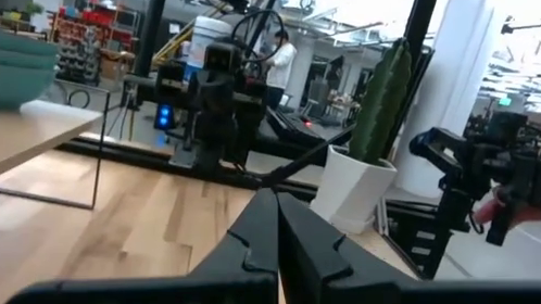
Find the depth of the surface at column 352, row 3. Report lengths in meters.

5.15 meters.

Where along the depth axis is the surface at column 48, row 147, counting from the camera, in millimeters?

348 millimeters.

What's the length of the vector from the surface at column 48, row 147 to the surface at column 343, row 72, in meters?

5.20 meters.

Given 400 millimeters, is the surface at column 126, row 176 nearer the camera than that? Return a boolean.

False

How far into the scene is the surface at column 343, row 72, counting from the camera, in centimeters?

524 centimeters.

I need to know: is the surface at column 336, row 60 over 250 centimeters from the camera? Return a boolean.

True

